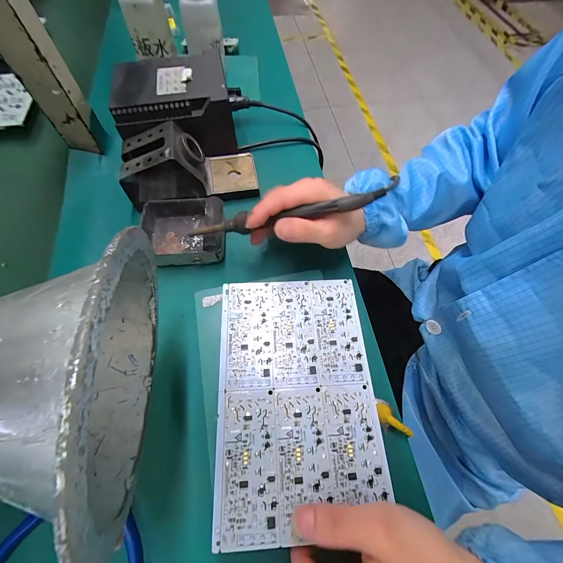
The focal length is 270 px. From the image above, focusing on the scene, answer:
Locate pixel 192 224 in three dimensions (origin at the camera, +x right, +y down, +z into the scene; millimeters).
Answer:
(-114, -73, 351)

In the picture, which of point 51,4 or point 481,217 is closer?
point 481,217

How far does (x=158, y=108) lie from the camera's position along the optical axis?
321mm

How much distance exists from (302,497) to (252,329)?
0.450ft

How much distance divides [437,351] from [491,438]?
0.102m

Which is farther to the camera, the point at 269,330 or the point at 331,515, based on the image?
the point at 269,330

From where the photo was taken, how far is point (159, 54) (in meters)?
0.433

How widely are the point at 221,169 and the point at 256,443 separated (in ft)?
1.075

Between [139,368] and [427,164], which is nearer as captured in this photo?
[139,368]

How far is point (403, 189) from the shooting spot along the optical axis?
0.966 feet

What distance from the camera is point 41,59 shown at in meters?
0.288

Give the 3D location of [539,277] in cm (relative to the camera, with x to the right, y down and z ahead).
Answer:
(19.1, -0.3, 20.3)

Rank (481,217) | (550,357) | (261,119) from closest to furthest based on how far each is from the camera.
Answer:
(550,357) < (481,217) < (261,119)

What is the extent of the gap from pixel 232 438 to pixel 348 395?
0.343ft

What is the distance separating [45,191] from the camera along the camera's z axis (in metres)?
0.506

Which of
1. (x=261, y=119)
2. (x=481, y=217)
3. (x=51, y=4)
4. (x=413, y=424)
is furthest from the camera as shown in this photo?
(x=51, y=4)

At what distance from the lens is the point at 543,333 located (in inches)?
8.10

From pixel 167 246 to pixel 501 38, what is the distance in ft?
9.296

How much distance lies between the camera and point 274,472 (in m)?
0.214

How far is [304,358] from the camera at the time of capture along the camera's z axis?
256 millimetres

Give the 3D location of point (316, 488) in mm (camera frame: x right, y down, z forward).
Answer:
(26, 159, 210)

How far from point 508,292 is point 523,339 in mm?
38

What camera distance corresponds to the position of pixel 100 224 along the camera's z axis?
0.357 meters
